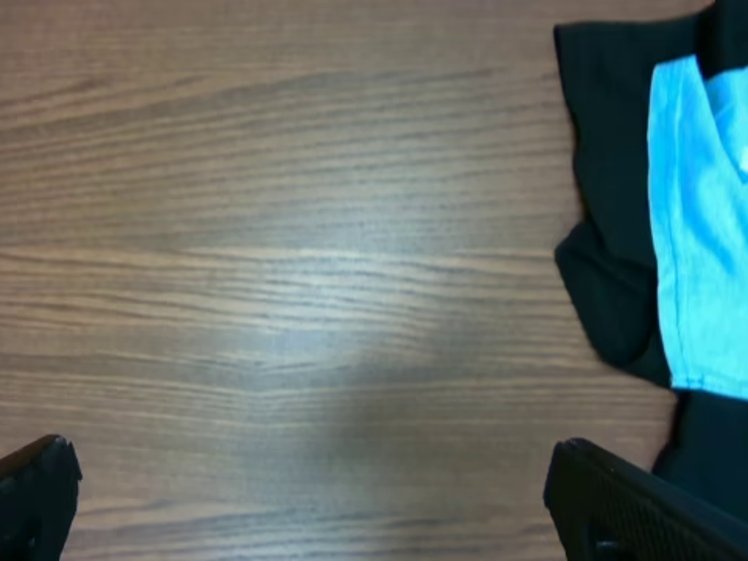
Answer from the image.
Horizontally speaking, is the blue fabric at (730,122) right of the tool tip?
Yep.
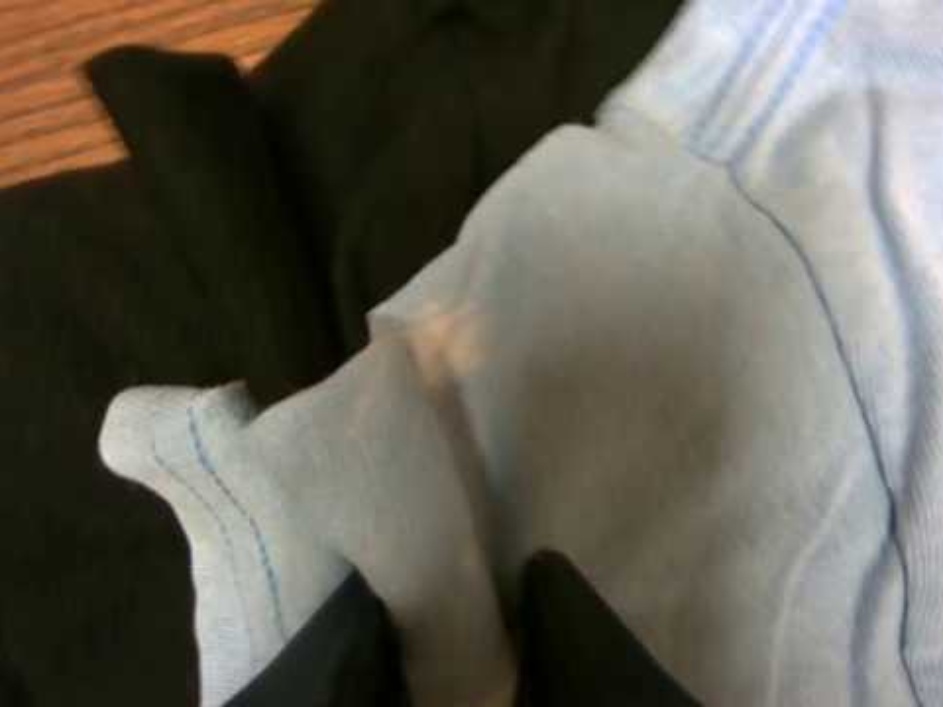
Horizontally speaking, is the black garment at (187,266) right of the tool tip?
Nope.
